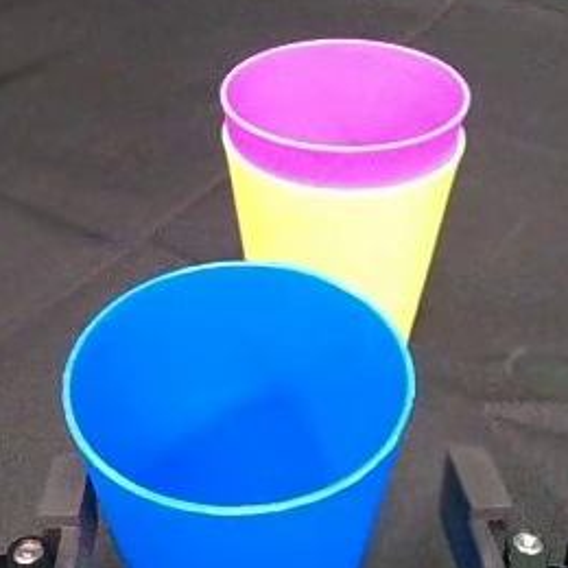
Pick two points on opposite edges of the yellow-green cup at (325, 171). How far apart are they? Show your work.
True size ≈ 5.9 cm
Opposite edges: (223, 142), (446, 206)
Size in pixels = √((446 − 223)² + (206 − 142)²) = 232 px
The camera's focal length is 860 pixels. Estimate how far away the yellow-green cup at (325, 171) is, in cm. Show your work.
Distance = focal length × true size ÷ size in pixels = 860 × 5.9 ÷ 232 = 21.9 cm
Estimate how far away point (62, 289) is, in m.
0.308
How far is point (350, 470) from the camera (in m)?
0.188
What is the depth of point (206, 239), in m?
0.330
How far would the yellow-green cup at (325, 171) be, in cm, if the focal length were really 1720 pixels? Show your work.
Distance = focal length × true size ÷ size in pixels = 1720 × 5.9 ÷ 232 = 43.7 cm
